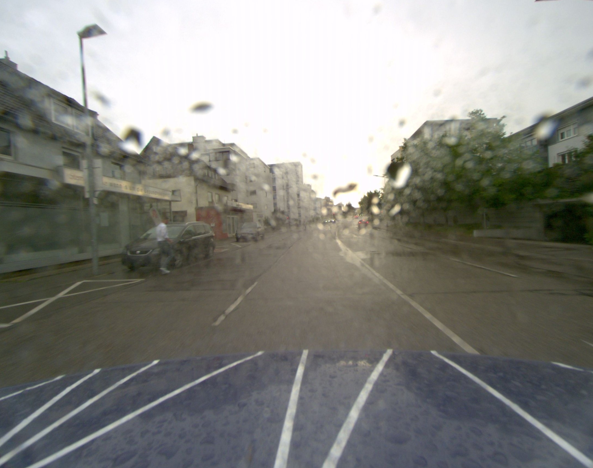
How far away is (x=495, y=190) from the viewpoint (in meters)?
16.0

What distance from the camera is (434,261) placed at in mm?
9329

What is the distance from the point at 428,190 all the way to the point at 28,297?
85.4 ft

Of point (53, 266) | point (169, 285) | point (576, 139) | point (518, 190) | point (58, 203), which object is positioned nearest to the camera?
point (169, 285)

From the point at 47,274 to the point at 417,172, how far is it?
2670 cm

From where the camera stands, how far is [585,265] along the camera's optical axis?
721cm

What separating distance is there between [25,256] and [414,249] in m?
15.9

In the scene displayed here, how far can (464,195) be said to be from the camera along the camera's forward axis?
18493 mm

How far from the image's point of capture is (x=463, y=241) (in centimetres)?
1509

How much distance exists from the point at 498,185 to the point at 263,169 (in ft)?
144

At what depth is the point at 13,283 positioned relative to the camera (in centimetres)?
794

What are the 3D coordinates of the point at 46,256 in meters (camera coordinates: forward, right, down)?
(9.18, -8.73, 0.78)

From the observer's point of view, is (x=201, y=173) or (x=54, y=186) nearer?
(x=54, y=186)

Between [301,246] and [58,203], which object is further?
[301,246]

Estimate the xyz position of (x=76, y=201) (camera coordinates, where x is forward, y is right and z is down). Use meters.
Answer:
(12.65, -10.73, -1.60)

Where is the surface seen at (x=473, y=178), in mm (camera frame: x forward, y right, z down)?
(15845, 11724, -3689)

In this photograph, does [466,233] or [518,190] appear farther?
[466,233]

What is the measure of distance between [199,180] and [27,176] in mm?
18188

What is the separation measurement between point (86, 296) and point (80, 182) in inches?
221

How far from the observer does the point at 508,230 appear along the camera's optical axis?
16.6 m

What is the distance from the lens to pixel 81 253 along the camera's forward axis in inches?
410

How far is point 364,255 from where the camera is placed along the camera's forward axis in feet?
38.3

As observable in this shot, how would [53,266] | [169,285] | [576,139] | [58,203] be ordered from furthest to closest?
[576,139] → [58,203] → [53,266] → [169,285]
